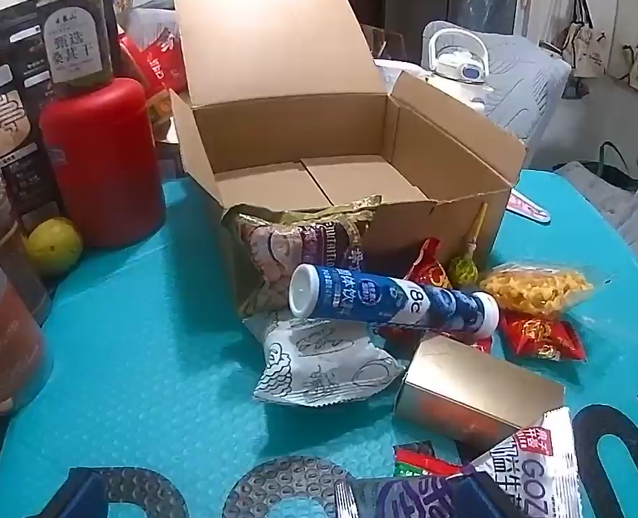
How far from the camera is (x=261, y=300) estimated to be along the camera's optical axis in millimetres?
250

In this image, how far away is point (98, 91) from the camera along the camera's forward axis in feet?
1.028

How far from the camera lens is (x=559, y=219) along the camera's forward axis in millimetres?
459

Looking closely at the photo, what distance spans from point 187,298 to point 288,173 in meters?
0.216

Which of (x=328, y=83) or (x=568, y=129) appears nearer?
(x=328, y=83)

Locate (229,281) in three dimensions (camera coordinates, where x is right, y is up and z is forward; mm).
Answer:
(-73, -17, 339)

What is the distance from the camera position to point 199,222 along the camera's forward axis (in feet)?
1.368

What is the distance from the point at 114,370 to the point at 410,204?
23.7 cm

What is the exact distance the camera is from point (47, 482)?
0.189 metres

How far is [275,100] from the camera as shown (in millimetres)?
455

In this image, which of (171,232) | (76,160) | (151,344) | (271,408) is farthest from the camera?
(171,232)

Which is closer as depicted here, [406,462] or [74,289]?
[406,462]

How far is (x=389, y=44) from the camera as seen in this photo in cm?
125.2

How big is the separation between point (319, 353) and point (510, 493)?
122 millimetres

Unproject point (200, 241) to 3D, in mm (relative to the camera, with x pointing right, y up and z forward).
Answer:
(-110, 19, 389)

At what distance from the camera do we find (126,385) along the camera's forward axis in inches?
9.96

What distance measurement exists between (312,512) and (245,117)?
40.0cm

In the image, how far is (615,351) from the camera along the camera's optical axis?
300 millimetres

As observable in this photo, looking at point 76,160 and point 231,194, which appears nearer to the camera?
point 76,160

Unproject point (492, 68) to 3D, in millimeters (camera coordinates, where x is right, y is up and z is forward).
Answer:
(364, 415, 776)

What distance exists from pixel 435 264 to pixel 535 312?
0.084 metres

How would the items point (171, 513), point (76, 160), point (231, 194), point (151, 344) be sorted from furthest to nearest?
point (231, 194), point (76, 160), point (151, 344), point (171, 513)

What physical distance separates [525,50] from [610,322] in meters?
0.645
